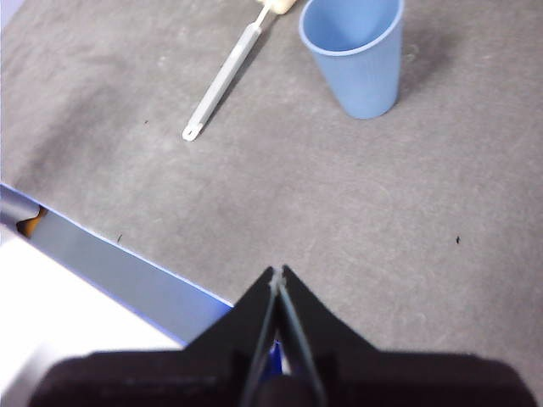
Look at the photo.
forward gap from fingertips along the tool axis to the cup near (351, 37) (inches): 10.7
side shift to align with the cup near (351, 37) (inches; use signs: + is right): +2.7
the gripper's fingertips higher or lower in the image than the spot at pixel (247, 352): higher
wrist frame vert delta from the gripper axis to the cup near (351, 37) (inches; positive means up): +3.4
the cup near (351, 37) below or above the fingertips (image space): above
